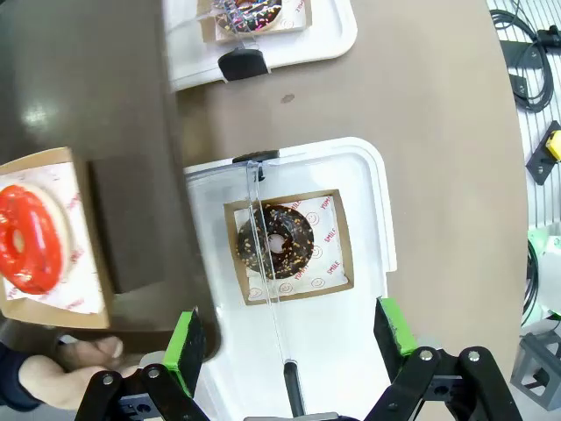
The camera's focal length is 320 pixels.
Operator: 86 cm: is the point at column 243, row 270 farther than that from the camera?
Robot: No
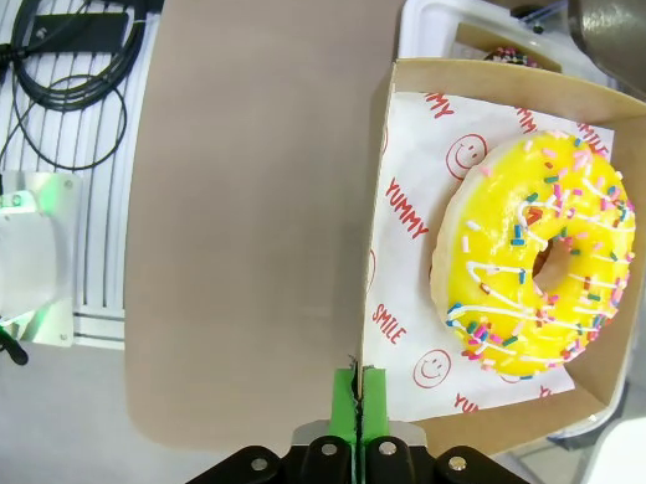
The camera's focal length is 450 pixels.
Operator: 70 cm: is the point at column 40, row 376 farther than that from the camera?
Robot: Yes
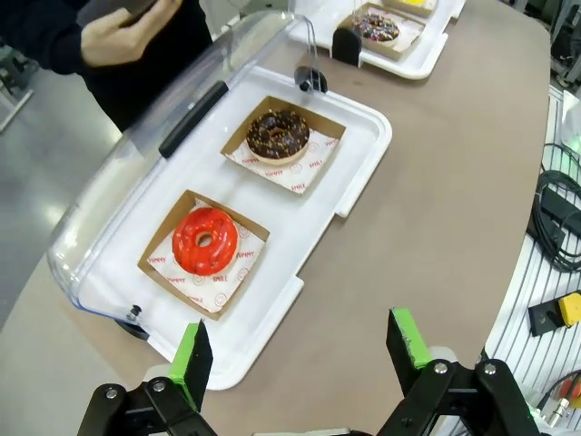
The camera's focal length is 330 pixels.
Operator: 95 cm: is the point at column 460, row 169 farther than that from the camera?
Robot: No
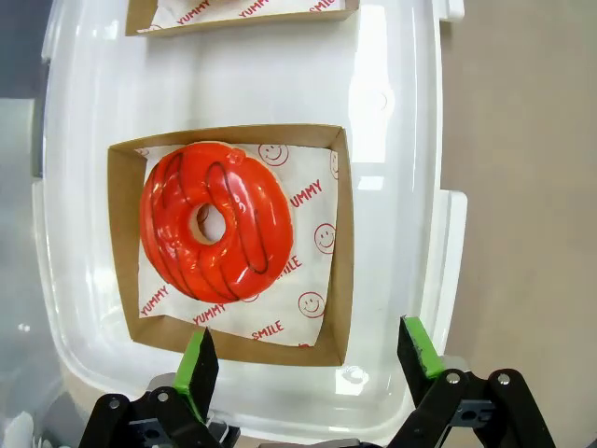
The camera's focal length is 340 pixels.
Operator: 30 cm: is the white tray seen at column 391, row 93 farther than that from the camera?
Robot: No
